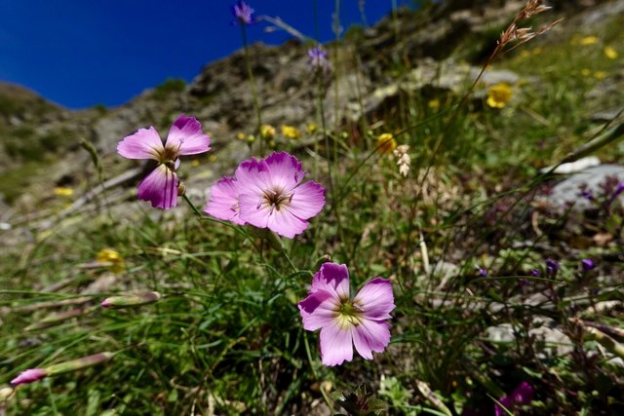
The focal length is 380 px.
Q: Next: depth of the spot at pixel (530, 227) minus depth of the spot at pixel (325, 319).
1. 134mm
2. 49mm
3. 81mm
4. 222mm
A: 1. 134mm
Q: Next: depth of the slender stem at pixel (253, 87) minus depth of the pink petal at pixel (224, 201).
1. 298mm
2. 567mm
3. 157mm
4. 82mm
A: 4. 82mm
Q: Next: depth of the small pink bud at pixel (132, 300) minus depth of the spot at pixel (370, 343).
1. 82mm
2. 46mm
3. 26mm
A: 3. 26mm
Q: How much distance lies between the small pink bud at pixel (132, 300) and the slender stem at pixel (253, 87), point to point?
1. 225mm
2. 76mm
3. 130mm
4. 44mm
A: 3. 130mm
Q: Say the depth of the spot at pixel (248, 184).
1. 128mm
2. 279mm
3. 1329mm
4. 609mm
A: 1. 128mm
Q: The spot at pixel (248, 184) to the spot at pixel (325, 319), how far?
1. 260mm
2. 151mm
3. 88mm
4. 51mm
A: 4. 51mm
